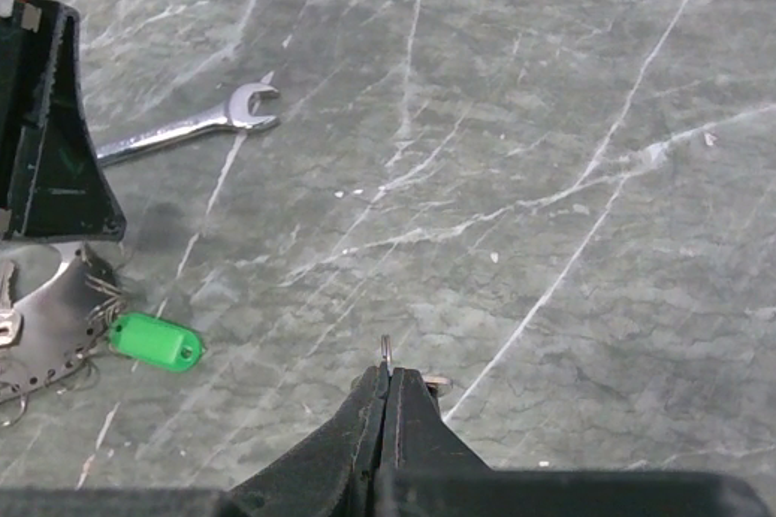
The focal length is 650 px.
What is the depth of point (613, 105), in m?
0.371
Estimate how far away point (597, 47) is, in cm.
38.7
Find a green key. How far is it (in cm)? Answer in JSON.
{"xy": [154, 341], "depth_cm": 32.6}
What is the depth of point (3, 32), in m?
0.239
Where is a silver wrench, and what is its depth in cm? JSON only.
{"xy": [229, 117], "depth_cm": 37.9}
